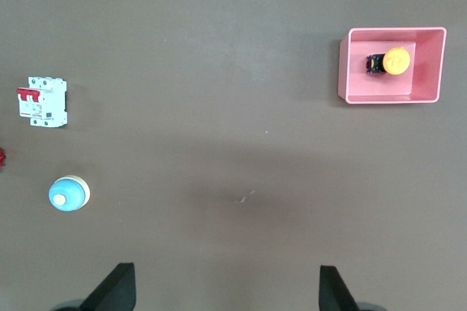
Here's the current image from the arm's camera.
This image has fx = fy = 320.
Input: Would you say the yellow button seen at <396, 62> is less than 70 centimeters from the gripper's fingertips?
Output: Yes.
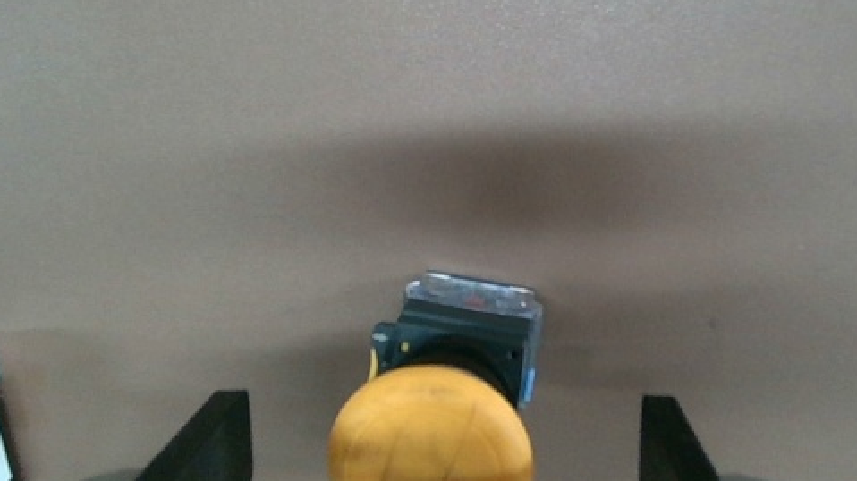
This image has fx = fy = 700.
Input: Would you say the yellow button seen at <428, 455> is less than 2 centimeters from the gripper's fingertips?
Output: No.
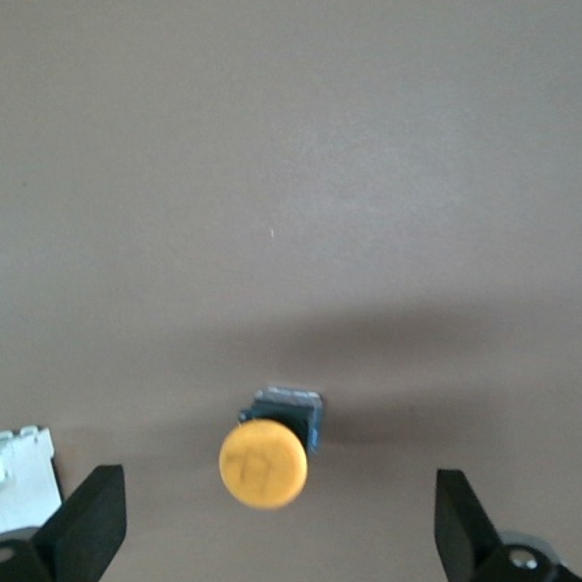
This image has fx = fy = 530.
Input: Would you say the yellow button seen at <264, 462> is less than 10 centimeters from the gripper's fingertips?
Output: Yes.
